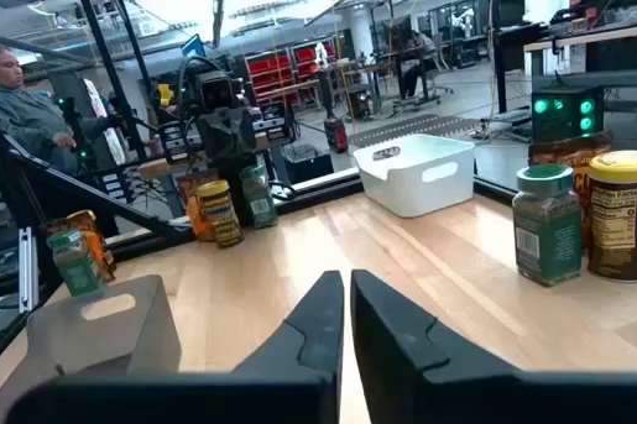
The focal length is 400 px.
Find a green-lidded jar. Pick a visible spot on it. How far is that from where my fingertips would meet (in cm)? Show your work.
Where the fingertips would meet: at (341, 288), depth ≈ 10.9 cm
Green-lidded jar: at (547, 209), depth ≈ 35.0 cm
Ahead = object depth - fingertip depth = 35.0 - 10.9 = 24.1 cm
Right of the fingertips ≈ 20.5 cm
Down from the fingertips ≈ -2.8 cm
Total distance = √(ahead² + right² + down²) = √(24.1² + 20.5² + (-2.8)²) = 31.8 cm
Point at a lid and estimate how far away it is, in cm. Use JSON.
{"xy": [627, 166], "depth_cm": 32.5}
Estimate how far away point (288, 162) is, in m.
2.758
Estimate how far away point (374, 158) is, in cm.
76.0
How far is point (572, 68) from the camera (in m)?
3.569
